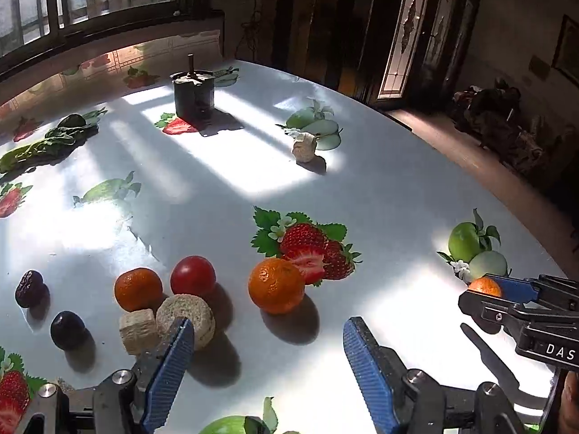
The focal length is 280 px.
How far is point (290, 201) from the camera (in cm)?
24.5
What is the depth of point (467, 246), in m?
0.215
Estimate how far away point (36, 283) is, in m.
0.155
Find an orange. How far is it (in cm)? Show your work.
Pixel: (276, 285)
Edges: (256, 266), (296, 306)
Size in the image = sqrt((296 - 256)^2 + (306 - 266)^2) = 57 px
Actual size: about 3.4 cm
Distance from the camera = focal length * actual size / size in the image = 280 * 3.4 / 57 = 16.7 cm
